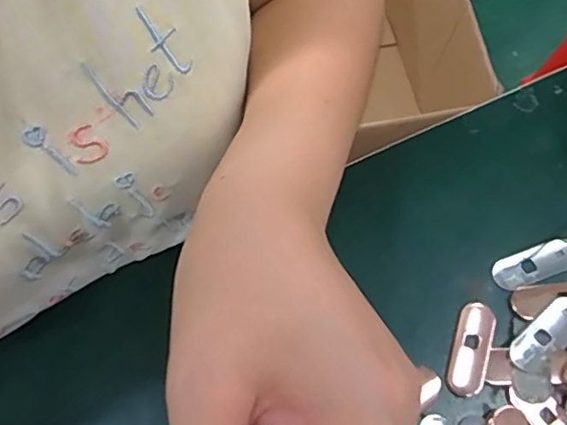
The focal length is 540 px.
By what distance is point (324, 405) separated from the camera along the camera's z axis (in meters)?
0.133

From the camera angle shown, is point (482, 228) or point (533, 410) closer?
point (533, 410)

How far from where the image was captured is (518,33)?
122.9 centimetres

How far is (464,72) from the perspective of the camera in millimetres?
851

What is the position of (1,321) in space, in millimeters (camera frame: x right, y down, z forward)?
(-137, 52, 268)

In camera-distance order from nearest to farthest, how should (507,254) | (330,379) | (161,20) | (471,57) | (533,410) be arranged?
(330,379) < (161,20) < (533,410) < (507,254) < (471,57)

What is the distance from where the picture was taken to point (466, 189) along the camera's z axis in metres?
0.338

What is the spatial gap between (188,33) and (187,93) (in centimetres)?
2.3

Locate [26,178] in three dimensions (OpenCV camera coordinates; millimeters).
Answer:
(-100, -13, 212)

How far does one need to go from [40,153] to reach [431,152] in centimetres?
23.7

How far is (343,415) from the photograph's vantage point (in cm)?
13.2

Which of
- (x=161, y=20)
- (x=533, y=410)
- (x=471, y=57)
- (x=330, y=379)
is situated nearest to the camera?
(x=330, y=379)

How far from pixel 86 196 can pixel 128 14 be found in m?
0.079

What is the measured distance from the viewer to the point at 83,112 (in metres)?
0.203

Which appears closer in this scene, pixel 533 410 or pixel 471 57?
pixel 533 410

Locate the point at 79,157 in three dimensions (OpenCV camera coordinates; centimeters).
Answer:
(-8.0, -2.2, 21.4)

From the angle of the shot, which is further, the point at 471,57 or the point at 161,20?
the point at 471,57

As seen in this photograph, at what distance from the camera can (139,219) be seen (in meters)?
0.262

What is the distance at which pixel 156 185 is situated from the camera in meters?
0.240

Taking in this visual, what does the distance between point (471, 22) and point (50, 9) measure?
83.2cm

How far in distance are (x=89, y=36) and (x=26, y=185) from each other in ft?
0.217

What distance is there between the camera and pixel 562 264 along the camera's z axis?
316mm
